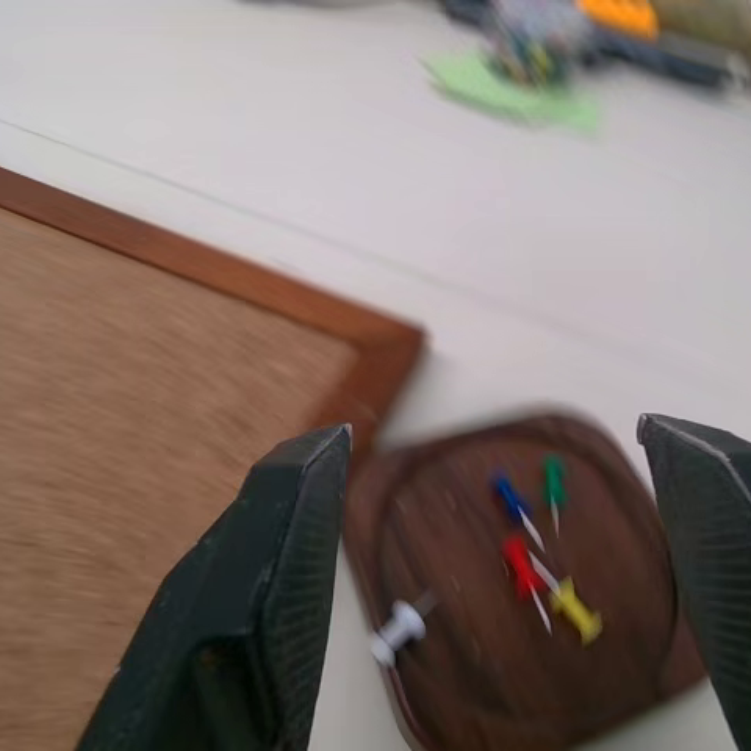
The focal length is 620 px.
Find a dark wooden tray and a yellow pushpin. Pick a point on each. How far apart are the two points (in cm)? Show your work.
Dark wooden tray: pixel (446, 656), depth ≈ 15.0 cm
Yellow pushpin: pixel (574, 609), depth ≈ 16.0 cm
Difference across the image ≈ 3.5 cm
Depth difference = 16.0 - 15.0 = 1.0 cm
Distance = sqrt(difference across the image^2 + depth difference^2) = sqrt(3.5^2 + 1.0^2) = 3.6 cm
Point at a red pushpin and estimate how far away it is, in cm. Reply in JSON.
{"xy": [521, 567], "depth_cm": 16.6}
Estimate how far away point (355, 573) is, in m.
0.161
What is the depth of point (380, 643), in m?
0.147
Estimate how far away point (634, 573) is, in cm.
17.2
